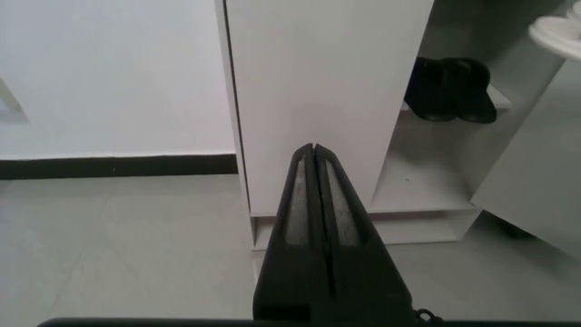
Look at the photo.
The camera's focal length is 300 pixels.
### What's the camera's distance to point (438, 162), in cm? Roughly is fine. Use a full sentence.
Point (438, 162) appears at a camera distance of 68 cm.

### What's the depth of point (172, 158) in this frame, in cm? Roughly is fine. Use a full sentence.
The distance from the camera to point (172, 158) is 78 cm.

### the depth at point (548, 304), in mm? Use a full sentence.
The camera is separated from point (548, 304) by 606 mm.

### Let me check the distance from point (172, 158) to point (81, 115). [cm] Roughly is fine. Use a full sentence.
distance from point (172, 158) to point (81, 115) is roughly 22 cm

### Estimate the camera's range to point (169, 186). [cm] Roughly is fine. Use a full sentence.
In this image, the depth of point (169, 186) is roughly 79 cm.

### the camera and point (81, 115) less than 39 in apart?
yes

